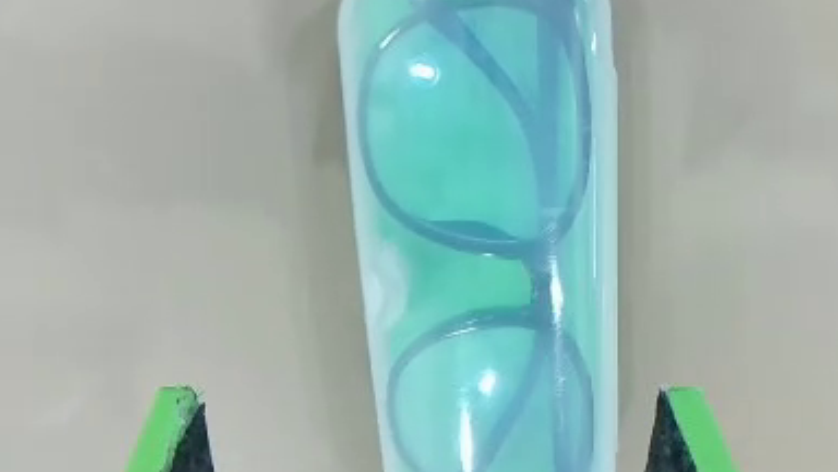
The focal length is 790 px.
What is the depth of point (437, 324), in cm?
18.1
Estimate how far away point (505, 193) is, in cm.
17.4
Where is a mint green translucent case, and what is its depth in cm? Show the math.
Pixel: (483, 256)
Endpoints: (361, 266), (615, 247)
Span in pixels = √((615 - 361)² + (266 - 247)²) = 255 px
Actual span ≈ 6.1 cm
Distance from the camera = focal length · actual span / span in pixels = 790 · 6.1 / 255 = 18.9 cm
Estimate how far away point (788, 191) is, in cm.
20.7
